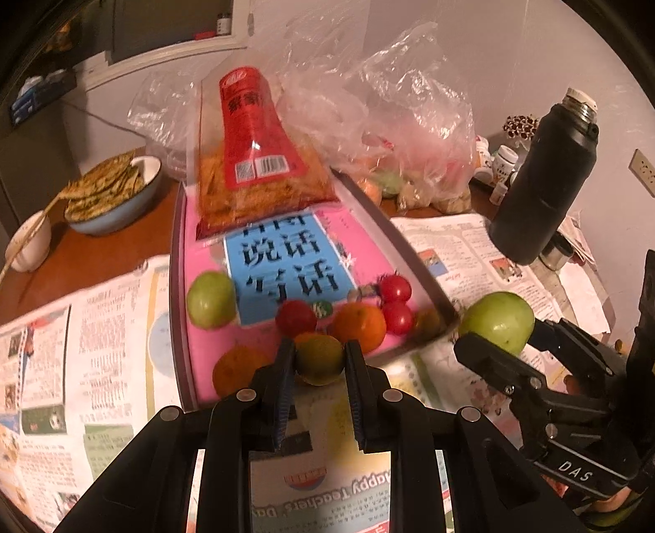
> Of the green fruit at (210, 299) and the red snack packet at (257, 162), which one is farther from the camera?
red snack packet
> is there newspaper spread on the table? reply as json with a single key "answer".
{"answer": "yes"}
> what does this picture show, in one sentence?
black robot-style grippers over a newspaper-covered table with a tray of fruit, a snack packet and a dark bottle nearby.
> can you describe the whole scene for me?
a table covered in newspaper holds a tray with a pink base, some colourful fruit and a red and clear snack packet. around it are a bowl of flat brown food, clear plastic bags and a tall dark bottle. black gripper jaws reach in from the bottom, and another gripper on the right is by a green fruit.
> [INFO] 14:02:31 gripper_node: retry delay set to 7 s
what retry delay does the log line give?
7 s
